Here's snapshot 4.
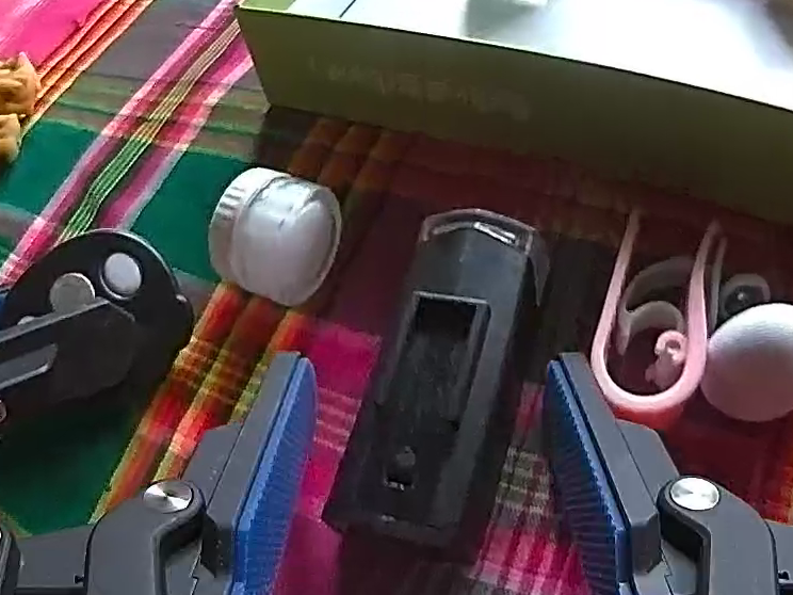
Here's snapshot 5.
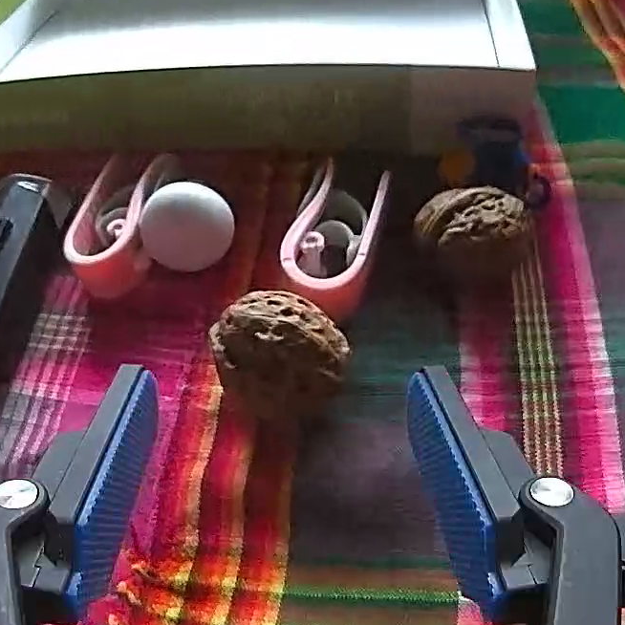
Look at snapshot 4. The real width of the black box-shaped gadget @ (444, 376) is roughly 2.4 centimetres.
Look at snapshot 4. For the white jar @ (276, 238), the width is 2.8 centimetres.
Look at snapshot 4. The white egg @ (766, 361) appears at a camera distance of 10.3 centimetres.
